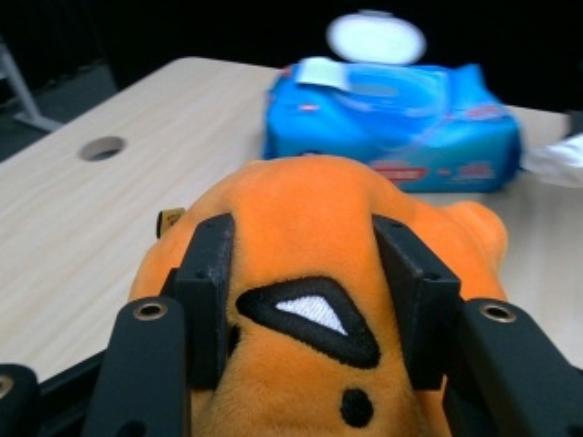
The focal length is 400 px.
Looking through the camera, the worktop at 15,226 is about 324 millimeters away.
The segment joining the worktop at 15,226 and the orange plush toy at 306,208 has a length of 328 millimeters.
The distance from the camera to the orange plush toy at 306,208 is 103 millimeters.
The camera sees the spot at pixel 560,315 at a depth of 251 millimeters.
